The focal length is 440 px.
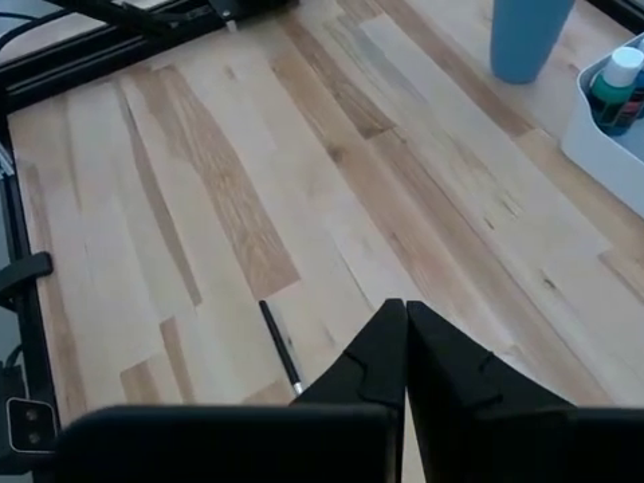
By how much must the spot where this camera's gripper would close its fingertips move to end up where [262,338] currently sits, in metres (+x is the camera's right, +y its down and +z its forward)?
(-0.073, 0.066, 0.282)

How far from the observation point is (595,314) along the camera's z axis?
346mm

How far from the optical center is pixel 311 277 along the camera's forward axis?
1.346ft

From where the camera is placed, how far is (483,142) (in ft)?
1.482

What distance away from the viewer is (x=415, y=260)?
1.312 ft

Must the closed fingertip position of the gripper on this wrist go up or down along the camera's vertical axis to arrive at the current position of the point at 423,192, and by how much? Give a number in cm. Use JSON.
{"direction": "up", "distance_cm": 6.9}

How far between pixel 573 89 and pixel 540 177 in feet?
0.443

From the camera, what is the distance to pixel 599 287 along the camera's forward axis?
355mm

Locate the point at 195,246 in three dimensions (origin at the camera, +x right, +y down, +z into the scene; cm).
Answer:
(-12.5, 0.5, 45.0)

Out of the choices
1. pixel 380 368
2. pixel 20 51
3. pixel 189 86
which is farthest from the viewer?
pixel 20 51

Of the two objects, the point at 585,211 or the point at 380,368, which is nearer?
the point at 380,368

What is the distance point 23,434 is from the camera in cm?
34.2

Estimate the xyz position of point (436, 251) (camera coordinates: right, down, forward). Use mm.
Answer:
(108, 9, 400)

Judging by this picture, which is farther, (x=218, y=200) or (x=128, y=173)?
(x=128, y=173)

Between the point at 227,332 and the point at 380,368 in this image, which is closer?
the point at 380,368

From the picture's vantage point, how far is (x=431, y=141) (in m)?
0.464

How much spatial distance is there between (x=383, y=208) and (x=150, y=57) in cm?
40.6

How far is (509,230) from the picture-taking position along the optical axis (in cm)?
39.7

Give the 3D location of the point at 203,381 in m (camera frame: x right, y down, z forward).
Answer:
(-0.100, 0.119, 0.381)

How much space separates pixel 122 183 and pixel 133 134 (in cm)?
7.2

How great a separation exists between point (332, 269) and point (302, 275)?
2.8 centimetres

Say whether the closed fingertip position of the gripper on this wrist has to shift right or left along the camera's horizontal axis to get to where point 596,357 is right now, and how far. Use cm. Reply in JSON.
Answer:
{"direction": "right", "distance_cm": 20.0}

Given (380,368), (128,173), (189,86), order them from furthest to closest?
(189,86) → (128,173) → (380,368)

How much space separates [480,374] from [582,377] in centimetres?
32.8

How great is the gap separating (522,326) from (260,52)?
0.465 meters

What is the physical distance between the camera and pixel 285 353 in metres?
0.377

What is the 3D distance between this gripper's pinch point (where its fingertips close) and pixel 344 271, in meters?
0.300
